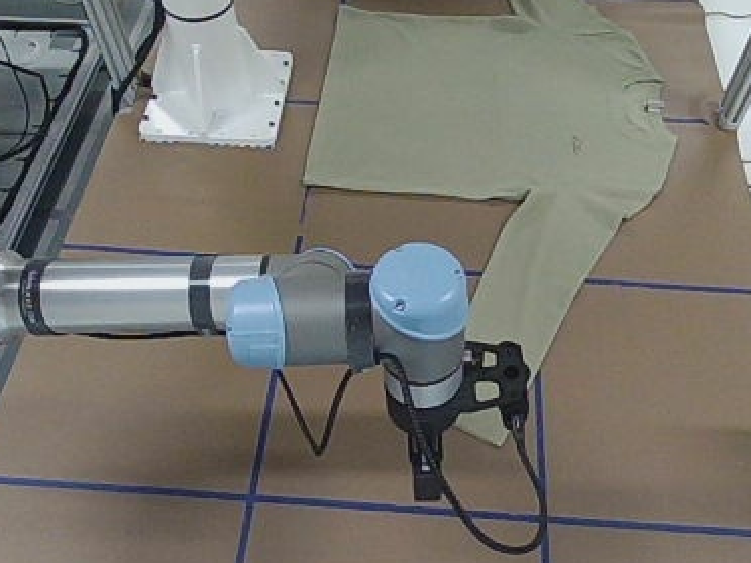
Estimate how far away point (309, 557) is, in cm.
97.8
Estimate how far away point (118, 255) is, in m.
1.262
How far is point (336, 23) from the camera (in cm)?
162.1
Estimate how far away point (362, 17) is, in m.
1.633
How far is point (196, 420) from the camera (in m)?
1.088
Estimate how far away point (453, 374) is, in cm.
64.6
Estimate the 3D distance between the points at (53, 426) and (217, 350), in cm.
25.5
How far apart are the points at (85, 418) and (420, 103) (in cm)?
84.8
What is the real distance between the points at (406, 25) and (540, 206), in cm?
57.5
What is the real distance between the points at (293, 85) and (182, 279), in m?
0.888
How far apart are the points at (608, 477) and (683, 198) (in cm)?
57.0
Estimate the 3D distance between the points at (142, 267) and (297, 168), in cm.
68.7
